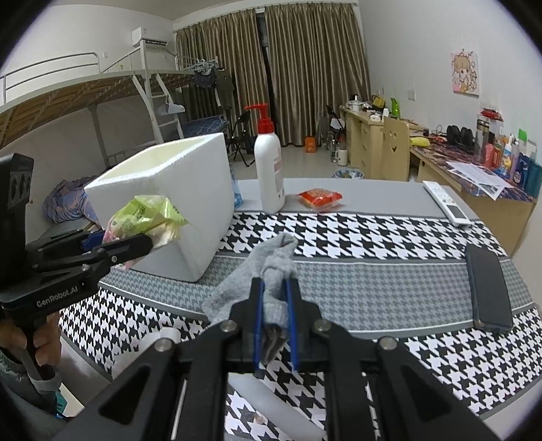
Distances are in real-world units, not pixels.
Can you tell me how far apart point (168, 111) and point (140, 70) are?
552 mm

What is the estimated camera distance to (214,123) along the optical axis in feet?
10.63

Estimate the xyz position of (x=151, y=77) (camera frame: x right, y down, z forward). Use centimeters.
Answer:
(-125.0, -149.9, 162.3)

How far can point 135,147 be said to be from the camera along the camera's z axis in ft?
6.31

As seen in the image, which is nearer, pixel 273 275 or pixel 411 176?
pixel 273 275

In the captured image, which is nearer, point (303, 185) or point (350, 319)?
point (350, 319)

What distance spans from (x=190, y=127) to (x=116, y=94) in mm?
1551

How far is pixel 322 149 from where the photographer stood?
11.094 ft

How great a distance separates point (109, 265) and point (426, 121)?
211.7cm

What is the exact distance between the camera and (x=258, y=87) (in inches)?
126.66

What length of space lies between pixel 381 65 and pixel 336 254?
10.389 feet

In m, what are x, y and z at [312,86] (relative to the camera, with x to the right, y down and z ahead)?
(0.690, -2.255, 3.086)

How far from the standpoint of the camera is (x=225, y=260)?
31.1 centimetres

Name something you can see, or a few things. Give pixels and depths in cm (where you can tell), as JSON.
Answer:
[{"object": "grey cloth", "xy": [271, 267], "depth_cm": 11.7}, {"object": "box", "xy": [175, 186], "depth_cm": 22.0}, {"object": "pack", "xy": [143, 213], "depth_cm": 15.2}, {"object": "white pump bottle", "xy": [268, 172], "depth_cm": 36.0}, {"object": "dark phone", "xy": [489, 284]}, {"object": "red snack packet", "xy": [319, 198], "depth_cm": 39.0}]

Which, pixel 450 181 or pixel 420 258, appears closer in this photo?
pixel 420 258

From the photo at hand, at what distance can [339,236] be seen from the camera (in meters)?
0.33

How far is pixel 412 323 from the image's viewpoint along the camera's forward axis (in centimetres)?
18.1

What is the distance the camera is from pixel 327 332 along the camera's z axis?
0.07m
